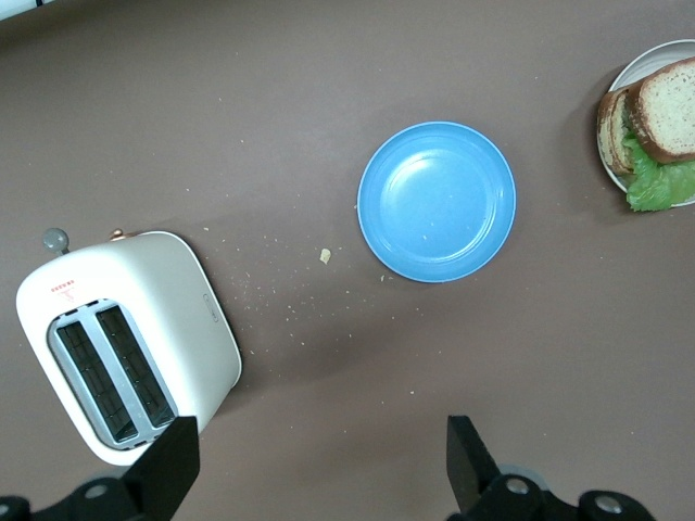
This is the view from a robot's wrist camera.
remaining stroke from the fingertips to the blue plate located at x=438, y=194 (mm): 386
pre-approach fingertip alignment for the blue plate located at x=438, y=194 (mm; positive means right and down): (+121, -119)
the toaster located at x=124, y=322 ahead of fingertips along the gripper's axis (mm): 265
